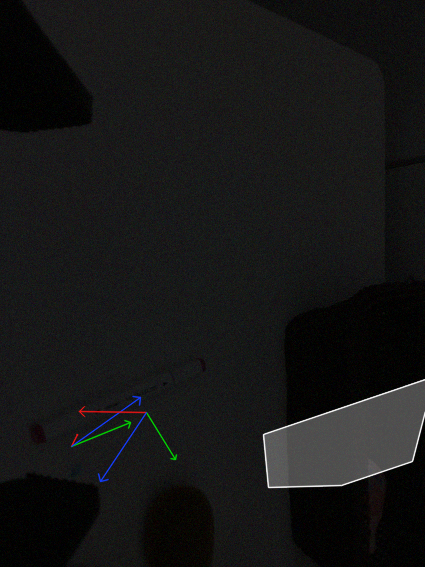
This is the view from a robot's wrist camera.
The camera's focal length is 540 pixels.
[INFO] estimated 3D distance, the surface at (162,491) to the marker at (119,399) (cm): 10
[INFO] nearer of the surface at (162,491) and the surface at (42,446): surface at (42,446)
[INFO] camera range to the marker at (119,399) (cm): 40
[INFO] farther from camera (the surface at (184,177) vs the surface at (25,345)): surface at (184,177)
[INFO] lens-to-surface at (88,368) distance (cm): 40
